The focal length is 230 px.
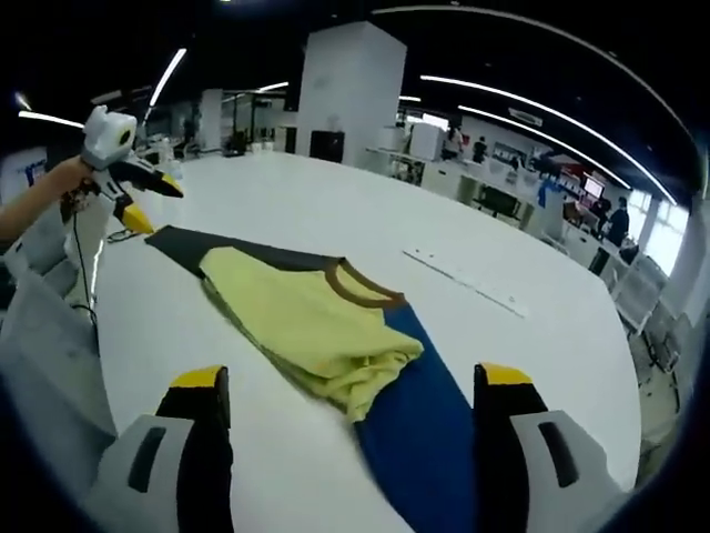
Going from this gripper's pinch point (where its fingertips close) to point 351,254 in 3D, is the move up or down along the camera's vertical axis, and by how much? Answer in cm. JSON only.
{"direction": "up", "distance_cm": 7.9}

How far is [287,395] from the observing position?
0.208m

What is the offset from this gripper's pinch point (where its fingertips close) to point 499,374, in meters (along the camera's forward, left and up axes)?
(-0.044, -0.056, 0.006)

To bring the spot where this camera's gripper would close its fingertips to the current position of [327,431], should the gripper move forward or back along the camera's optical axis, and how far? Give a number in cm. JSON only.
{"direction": "forward", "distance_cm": 5.5}

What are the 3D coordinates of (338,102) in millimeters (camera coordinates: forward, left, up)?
(2387, 159, 2032)

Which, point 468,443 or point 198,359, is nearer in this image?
point 468,443

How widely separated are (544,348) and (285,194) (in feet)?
2.525

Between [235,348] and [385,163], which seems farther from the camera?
[385,163]

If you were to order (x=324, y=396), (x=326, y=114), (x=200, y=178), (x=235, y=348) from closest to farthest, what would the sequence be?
(x=324, y=396) → (x=235, y=348) → (x=200, y=178) → (x=326, y=114)

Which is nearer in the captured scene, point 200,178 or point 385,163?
point 200,178

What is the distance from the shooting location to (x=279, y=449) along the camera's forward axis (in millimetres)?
158

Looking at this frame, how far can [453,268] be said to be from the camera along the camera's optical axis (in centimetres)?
45.4

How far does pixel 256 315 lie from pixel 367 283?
0.178m

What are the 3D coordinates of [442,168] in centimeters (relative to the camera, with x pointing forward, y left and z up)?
(203.1, -88.1, 96.6)

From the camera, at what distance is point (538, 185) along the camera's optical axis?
157.6 cm

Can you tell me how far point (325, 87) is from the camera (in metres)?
2.376

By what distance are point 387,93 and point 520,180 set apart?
2.101 metres

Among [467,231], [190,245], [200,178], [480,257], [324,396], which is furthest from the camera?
[200,178]

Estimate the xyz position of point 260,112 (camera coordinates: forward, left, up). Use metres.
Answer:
(4.724, 2.341, 3.947)

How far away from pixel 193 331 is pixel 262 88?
659.6 cm

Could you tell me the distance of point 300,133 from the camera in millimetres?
2895

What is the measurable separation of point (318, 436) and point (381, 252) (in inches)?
14.19

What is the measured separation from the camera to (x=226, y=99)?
4101 mm

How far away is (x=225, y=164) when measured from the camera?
108.9 centimetres

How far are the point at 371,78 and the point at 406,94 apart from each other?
3870 mm

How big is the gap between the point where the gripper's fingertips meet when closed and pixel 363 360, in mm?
111

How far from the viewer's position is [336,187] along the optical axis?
0.824 metres
